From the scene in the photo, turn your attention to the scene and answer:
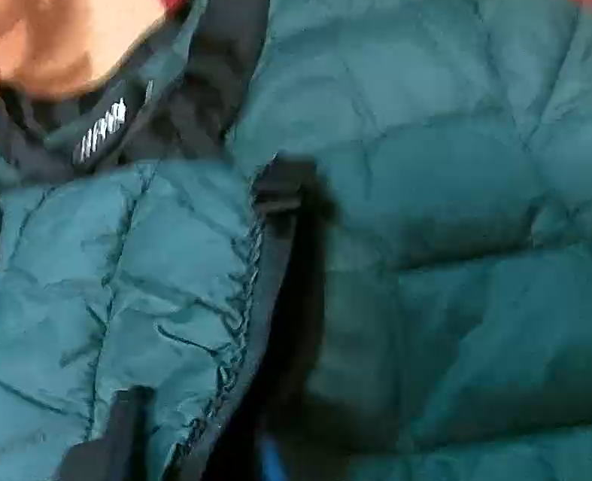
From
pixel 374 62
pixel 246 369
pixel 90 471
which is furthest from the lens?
pixel 374 62

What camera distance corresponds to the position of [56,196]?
0.165 metres

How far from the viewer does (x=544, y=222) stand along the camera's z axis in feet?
0.417

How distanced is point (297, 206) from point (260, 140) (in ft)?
0.195

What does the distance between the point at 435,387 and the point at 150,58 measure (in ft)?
0.610

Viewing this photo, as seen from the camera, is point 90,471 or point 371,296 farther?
point 371,296

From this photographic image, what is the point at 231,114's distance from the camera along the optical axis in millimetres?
184

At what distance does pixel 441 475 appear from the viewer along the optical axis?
10.0cm

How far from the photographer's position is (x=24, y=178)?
207 mm

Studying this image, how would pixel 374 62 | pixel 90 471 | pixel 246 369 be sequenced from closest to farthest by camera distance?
1. pixel 90 471
2. pixel 246 369
3. pixel 374 62

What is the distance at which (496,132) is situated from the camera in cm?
14.7

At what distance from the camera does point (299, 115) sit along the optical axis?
0.175 meters

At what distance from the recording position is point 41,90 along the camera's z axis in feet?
0.773

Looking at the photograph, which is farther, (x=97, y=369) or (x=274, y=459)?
(x=97, y=369)

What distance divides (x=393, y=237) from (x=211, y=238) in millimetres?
55

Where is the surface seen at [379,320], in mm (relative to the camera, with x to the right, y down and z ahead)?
(23, 21, 122)

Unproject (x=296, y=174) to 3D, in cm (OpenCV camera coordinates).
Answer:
(0.1, -1.9, 13.4)

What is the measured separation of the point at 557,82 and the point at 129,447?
17.4 cm

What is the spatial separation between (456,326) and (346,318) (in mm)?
31

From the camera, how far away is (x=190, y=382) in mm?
103

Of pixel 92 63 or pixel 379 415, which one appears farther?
pixel 92 63

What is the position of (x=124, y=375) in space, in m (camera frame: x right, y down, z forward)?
(-0.042, 0.034, 0.108)

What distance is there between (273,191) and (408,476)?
0.082 metres
